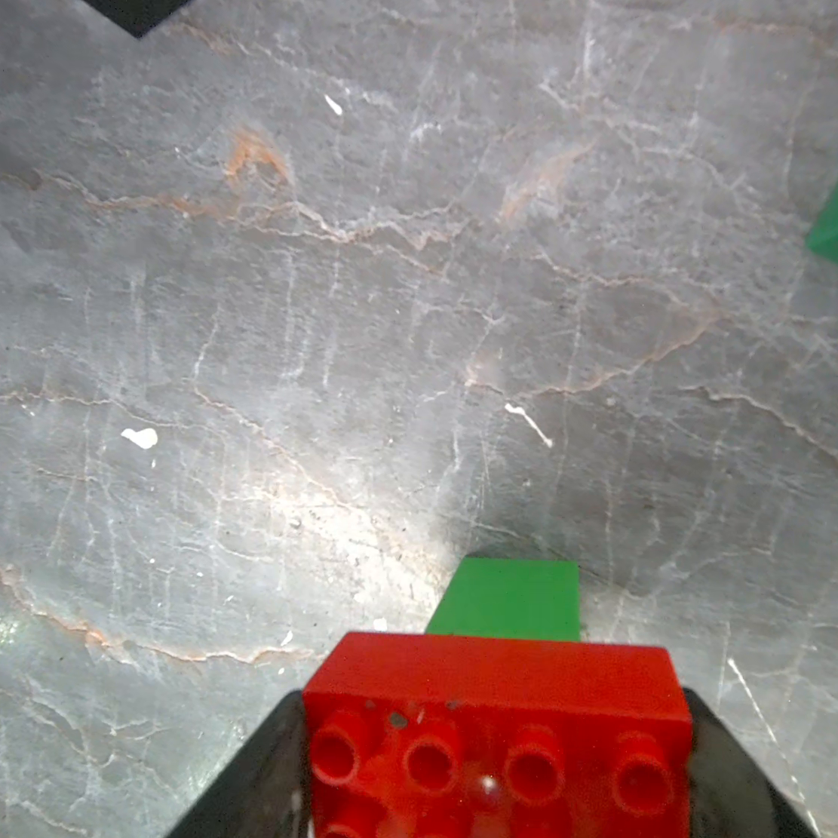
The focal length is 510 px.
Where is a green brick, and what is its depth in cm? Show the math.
Location: (514, 600)
Edges: (444, 595), (579, 601)
Size in the image = sqrt((579 - 444)^2 + (601 - 595)^2) = 135 px
Physical size: about 3.2 cm
Distance from the camera = focal length * physical size / size in the image = 510 * 3.2 / 135 = 12.1 cm
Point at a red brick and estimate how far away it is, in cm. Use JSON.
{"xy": [497, 682], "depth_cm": 8.6}
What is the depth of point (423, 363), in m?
0.135
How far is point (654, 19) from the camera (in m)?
0.116
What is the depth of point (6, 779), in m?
0.178
